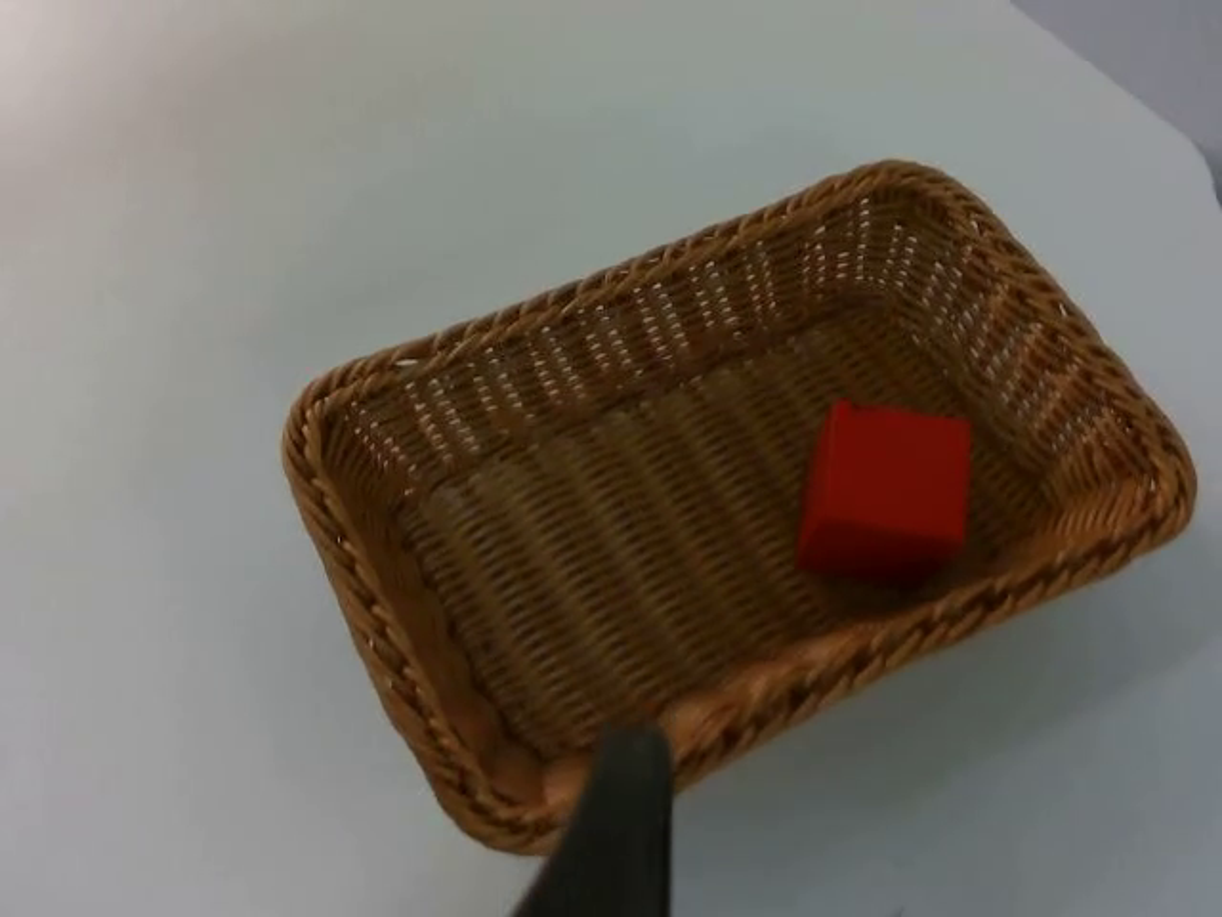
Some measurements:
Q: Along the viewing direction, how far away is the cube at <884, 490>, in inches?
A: 15.9 in, roughly.
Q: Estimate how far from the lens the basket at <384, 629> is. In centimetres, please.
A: Maybe 37.9 cm.
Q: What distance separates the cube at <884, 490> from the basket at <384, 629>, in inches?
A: Somewhere around 6.9 in.
